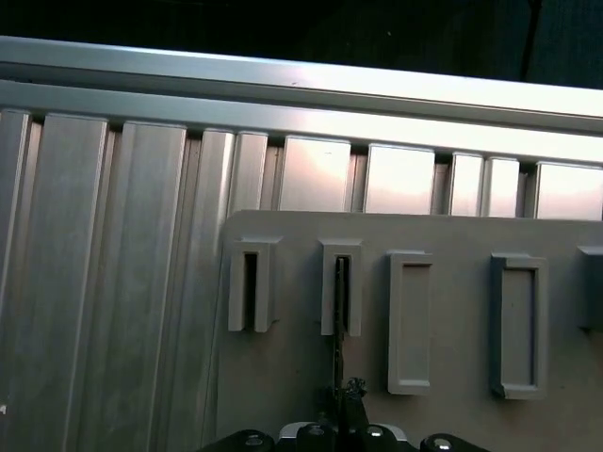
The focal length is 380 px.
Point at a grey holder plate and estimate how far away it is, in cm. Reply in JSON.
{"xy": [469, 310], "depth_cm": 16.3}
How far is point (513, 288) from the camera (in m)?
0.155
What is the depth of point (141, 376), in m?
0.173
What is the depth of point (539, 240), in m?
0.166
